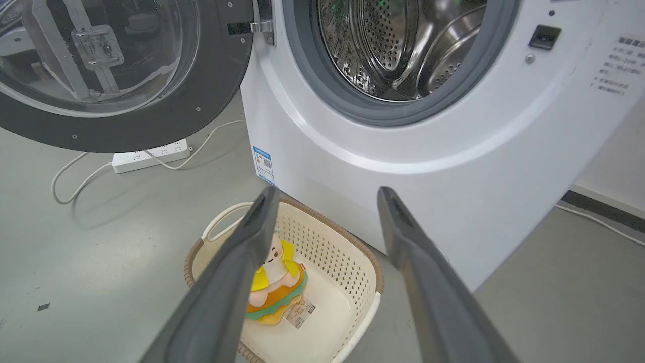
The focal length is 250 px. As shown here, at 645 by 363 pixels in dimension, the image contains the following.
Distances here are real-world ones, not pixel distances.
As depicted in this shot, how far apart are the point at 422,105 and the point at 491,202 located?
16.7cm

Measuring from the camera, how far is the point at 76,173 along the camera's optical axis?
2.587 feet

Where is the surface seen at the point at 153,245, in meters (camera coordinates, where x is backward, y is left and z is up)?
(-0.591, 0.410, -0.163)

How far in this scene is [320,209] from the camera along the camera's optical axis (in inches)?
24.43

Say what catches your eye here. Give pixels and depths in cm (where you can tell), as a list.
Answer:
- cream basket (352, 262): 45.7 cm
- white power strip (150, 153)
- door (150, 126): 44.3 cm

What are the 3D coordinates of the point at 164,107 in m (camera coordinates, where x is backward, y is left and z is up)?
(-0.436, 0.282, 0.127)

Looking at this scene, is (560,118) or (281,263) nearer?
(560,118)

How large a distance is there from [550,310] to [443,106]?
20.28 inches

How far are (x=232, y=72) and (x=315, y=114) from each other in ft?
0.555

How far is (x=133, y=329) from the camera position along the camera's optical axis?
1.472 feet

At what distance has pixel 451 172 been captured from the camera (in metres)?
0.355

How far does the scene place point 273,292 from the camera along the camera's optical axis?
438 millimetres

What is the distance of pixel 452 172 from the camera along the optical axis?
1.163 ft

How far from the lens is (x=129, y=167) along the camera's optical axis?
79.8 centimetres

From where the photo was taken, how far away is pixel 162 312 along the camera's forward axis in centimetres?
47.5

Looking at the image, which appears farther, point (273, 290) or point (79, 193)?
point (79, 193)

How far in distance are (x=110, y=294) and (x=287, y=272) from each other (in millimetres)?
391
